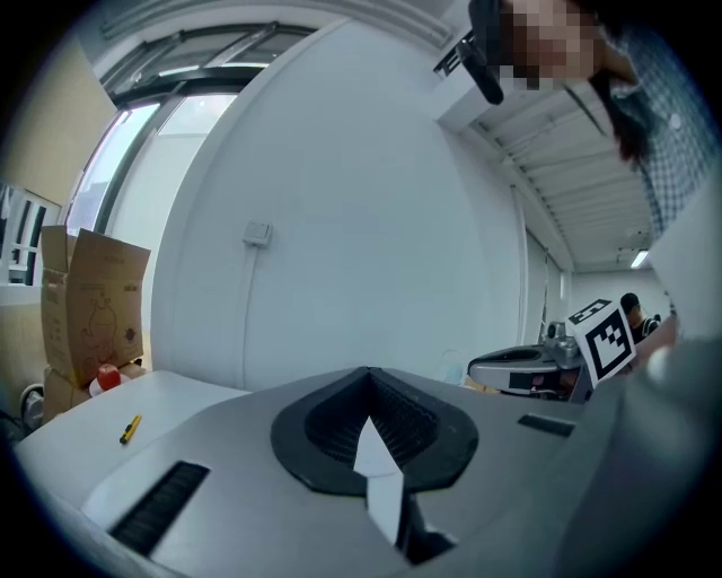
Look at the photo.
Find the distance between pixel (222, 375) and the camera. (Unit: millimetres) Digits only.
450
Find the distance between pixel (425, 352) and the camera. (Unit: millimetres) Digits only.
755
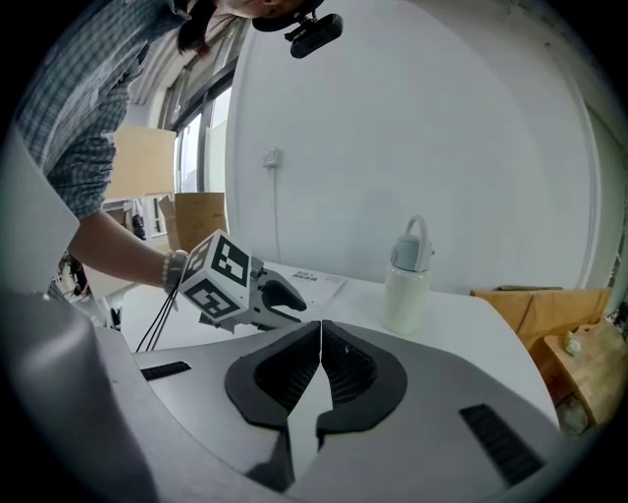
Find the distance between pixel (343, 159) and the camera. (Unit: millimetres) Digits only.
526
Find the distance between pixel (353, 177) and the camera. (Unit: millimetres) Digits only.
532
